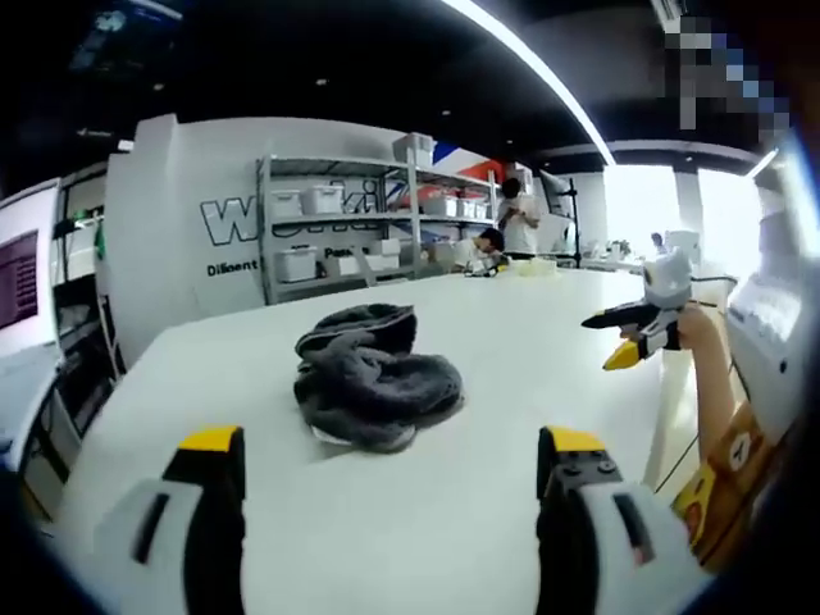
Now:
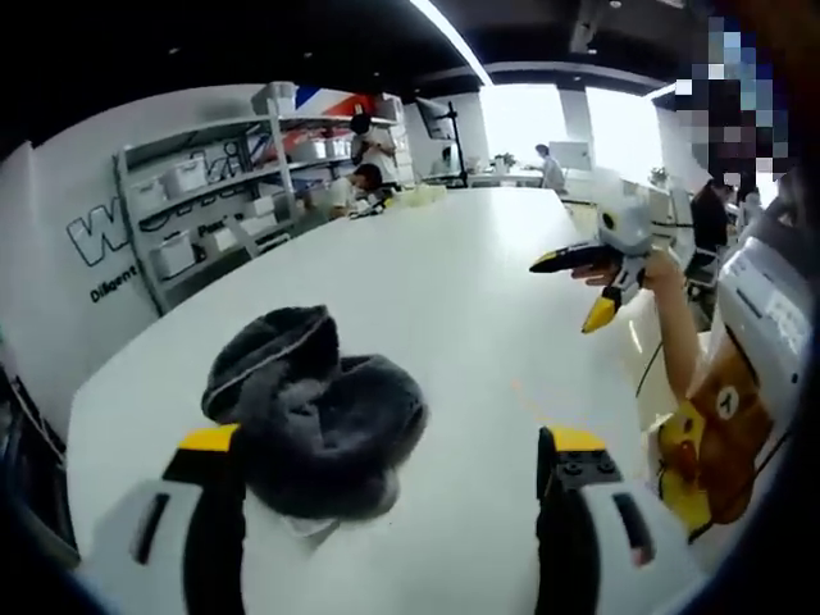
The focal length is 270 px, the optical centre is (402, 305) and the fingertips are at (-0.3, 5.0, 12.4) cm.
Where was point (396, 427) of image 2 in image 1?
[431, 397]
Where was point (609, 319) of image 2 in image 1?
[632, 363]
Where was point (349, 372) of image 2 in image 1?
[413, 357]
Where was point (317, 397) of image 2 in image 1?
[383, 362]
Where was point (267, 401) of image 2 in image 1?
[346, 349]
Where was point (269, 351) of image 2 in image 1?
[363, 325]
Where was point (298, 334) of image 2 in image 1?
[387, 320]
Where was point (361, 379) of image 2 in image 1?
[420, 363]
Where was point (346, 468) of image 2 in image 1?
[382, 405]
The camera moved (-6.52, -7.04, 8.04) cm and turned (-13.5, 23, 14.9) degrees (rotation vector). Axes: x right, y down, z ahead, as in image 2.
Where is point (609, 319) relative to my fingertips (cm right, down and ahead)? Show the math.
Match in image 1: (632, 363)
Lens distortion: too large to triangulate
Depth ≈ 23.5 cm
Right of the camera ≈ 23.2 cm
Down from the camera ≈ 1.6 cm
Offset = (right, down, depth) − fingertips = (23.2, 1.6, 23.5) − (-0.3, 5.0, 12.4) = (23.5, -3.4, 11.1) cm
Between the fingers? no
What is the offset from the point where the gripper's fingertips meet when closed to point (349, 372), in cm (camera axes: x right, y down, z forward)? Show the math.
Match in image 1: (413, 357)
Lens distortion: small
Corrected for the turn = (413, 357) rotated by (13.5, -23, -14.9) degrees = (307, 304)
Disparity in y = 304 − 372 = -68 px
Pixels from centre = 304 − 305 = -1 px
Depth = (focal length × move down − pixels from centre × move ahead) ÷ disparity = (270 × (-7.04) − (-1) × 8.04) ÷ (-68) = (-1900.8 − (-8.04)) ÷ (-68) = -1892.76 ÷ (-68) = 27.8 cm
Right of the camera ≈ -5.7 cm
Down from the camera ≈ 7.2 cm
Offset = (right, down, depth) − fingertips = (-5.7, 7.2, 27.8) − (-0.3, 5.0, 12.4) = (-5.4, 2.2, 15.4) cm
Between the fingers? no
